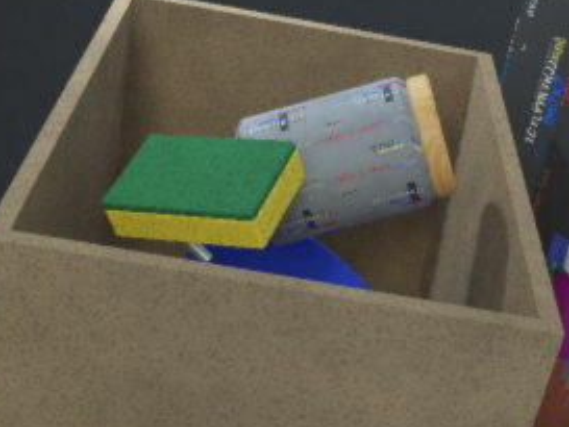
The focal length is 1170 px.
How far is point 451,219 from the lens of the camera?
3.051ft

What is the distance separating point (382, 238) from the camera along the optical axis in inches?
40.21

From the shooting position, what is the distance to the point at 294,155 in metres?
0.723

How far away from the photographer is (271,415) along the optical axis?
0.632 m

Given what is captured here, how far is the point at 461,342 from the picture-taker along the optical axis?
1.976ft

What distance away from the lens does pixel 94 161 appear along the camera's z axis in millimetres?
865
